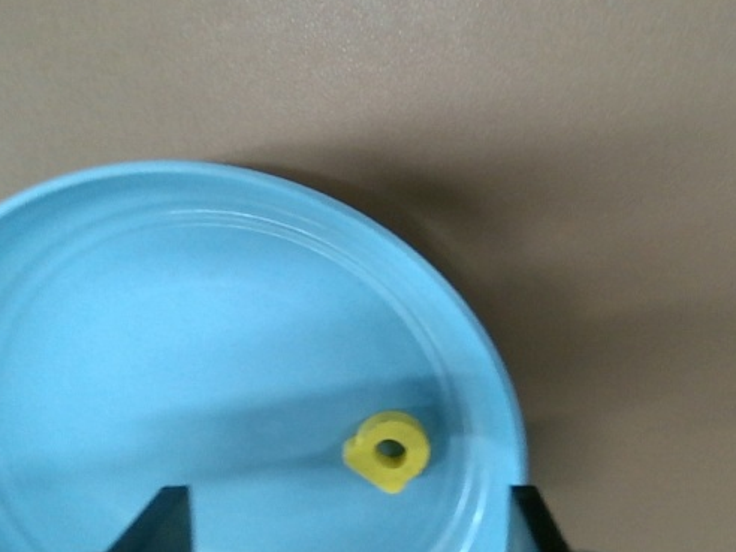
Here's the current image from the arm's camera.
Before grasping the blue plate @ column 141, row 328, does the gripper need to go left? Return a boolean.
true
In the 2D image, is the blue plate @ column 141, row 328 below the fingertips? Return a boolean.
false
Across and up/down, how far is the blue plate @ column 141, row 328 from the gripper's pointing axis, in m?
left 0.068 m, up 0.046 m
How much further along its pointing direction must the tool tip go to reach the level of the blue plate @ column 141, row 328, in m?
0.023 m
